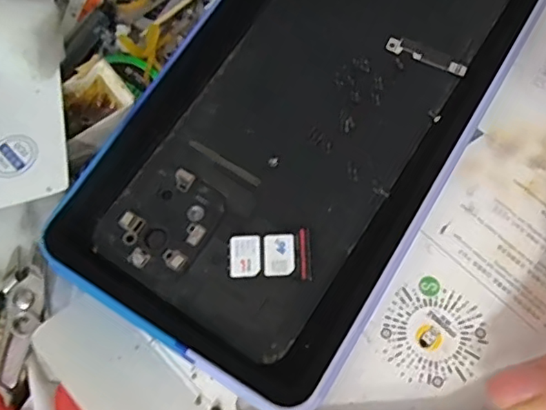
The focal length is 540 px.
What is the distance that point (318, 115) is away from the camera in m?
0.179

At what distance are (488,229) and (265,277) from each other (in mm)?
74

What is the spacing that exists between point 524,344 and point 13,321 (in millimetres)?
153

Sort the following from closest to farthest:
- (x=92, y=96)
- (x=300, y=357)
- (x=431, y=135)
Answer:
(x=300, y=357), (x=431, y=135), (x=92, y=96)

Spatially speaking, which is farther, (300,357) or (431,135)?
(431,135)

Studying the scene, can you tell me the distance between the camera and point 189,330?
0.157m

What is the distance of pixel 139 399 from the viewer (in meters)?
0.158

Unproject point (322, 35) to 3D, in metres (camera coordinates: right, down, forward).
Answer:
(0.018, -0.059, 0.190)

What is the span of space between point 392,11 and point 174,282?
120 mm

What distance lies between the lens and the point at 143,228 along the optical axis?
0.172 m

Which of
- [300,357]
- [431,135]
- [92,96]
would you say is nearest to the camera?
[300,357]

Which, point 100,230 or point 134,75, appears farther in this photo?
point 134,75

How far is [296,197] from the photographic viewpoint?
17.2 cm

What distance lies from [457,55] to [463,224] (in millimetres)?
59

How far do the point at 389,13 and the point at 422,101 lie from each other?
1.44 inches

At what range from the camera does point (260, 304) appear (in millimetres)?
162

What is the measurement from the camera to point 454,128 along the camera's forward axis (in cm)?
17.8

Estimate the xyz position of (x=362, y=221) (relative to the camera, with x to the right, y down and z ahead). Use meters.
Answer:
(0.028, 0.005, 0.169)

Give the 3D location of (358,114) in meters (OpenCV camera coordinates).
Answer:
(0.028, -0.030, 0.179)

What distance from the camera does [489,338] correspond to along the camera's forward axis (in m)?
0.163

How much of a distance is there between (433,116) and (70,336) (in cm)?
13.4

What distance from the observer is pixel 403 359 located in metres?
0.162
